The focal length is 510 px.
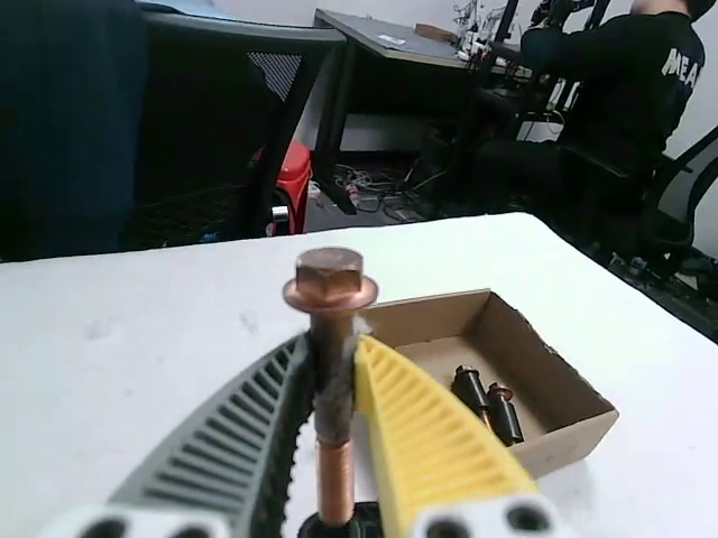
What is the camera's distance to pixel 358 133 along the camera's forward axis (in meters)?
2.429

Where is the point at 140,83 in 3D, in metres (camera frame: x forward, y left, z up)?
(0.452, 0.196, 0.165)

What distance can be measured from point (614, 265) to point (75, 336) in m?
1.842

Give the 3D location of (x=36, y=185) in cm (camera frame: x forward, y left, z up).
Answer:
(42.4, 27.1, 7.0)

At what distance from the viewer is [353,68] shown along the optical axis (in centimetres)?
205.5

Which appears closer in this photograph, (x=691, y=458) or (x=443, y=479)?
(x=443, y=479)

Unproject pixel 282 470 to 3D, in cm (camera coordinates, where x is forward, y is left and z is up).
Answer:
(9.1, 1.4, -3.6)

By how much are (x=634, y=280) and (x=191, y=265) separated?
1840 mm

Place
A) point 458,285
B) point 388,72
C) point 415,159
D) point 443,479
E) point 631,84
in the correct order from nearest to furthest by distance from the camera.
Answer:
1. point 443,479
2. point 458,285
3. point 631,84
4. point 388,72
5. point 415,159

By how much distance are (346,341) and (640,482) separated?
0.358 metres

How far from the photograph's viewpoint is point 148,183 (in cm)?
62.2

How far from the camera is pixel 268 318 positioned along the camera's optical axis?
42.7 cm

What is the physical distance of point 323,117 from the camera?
84.59 inches

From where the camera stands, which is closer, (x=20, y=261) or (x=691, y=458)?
(x=691, y=458)

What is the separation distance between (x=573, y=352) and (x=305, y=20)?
6.434 feet

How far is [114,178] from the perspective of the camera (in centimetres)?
45.5

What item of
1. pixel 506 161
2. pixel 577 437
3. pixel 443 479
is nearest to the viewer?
pixel 443 479

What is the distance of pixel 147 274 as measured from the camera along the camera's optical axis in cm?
43.8

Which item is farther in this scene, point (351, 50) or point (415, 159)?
point (415, 159)

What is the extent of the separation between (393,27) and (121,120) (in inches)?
78.87

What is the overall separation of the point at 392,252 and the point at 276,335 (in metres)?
0.200

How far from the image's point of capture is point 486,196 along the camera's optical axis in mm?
1956

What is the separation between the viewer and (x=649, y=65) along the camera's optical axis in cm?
152.9
